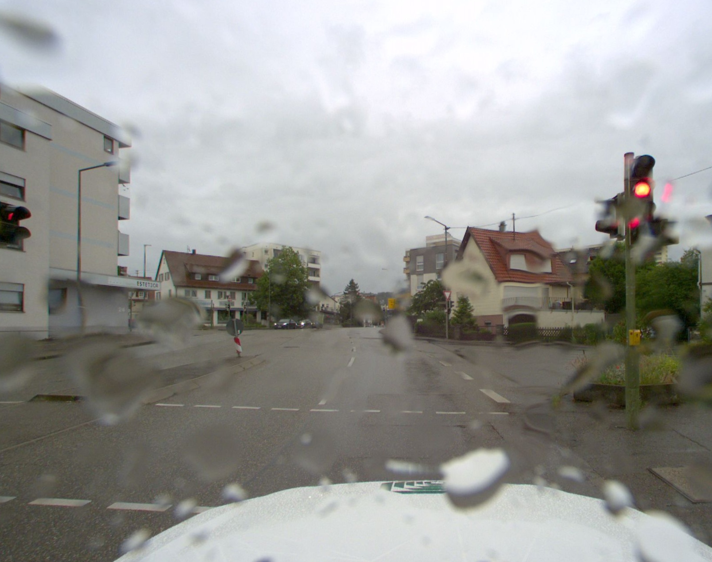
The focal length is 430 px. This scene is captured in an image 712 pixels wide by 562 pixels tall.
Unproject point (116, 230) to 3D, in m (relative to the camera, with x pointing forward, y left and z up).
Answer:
(34.41, 17.20, 3.48)

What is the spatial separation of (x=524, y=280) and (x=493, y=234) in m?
5.38

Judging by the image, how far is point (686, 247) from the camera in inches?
1075

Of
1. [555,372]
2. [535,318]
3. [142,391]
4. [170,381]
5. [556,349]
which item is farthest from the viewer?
[535,318]

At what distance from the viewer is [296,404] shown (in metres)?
7.70

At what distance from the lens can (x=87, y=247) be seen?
3205cm

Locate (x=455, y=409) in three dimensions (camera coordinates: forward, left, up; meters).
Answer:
(6.85, -1.68, -2.12)

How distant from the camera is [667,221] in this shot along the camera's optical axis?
4843mm

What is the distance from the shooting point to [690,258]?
2649 centimetres

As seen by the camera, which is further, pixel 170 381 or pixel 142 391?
pixel 170 381

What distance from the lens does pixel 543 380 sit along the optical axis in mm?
9938

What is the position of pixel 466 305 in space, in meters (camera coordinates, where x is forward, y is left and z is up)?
(31.49, -8.45, -1.84)

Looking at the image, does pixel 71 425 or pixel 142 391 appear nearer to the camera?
pixel 71 425

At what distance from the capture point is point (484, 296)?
1326 inches

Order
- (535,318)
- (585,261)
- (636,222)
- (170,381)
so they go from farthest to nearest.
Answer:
1. (585,261)
2. (535,318)
3. (170,381)
4. (636,222)

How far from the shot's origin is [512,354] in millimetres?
16646

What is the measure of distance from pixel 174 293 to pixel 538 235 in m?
57.9

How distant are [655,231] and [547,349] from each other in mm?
15938

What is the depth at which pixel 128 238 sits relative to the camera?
1390 inches

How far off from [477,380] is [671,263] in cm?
2517

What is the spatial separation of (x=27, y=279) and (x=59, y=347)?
254 inches

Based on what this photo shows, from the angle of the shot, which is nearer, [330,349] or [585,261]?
[330,349]

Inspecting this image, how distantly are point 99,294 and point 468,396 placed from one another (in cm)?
3150
